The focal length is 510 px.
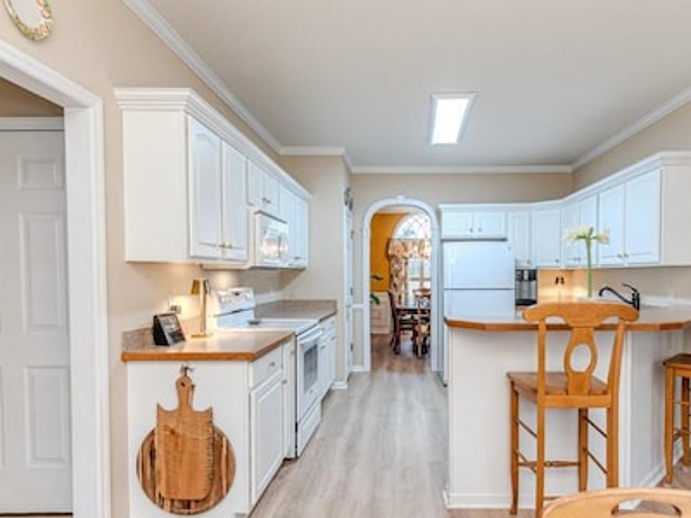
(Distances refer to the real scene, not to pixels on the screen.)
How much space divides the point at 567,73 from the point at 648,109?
53.2 inches

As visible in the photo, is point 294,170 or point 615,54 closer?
point 615,54

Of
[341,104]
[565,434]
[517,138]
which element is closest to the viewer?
[565,434]

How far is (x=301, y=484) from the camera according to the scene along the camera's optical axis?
124 inches

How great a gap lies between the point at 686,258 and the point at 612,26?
1917mm

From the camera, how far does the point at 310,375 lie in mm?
4151

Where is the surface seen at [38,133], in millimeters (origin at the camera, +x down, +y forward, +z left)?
(-648, 2860, 1597)

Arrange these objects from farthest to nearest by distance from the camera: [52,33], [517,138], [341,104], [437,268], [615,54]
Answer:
[437,268]
[517,138]
[341,104]
[615,54]
[52,33]

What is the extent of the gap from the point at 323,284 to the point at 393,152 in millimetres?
1738

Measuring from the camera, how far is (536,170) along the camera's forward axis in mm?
6701

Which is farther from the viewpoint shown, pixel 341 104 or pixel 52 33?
pixel 341 104

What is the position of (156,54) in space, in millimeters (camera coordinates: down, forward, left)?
(-1170, 3102, 1074)

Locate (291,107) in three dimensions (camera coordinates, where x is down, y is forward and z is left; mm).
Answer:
(-1291, 4505, 449)

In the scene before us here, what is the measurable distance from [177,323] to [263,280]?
90.4 inches

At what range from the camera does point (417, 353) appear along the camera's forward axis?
798 centimetres

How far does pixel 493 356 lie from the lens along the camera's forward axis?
2802 millimetres

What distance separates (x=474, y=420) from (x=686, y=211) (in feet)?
8.08

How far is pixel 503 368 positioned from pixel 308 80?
249cm

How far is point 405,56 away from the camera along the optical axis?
3.35m

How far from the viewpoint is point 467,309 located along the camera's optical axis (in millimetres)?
5995

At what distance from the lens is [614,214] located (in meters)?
4.56

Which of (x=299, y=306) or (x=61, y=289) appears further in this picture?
(x=299, y=306)

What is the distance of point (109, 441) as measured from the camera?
8.15 feet
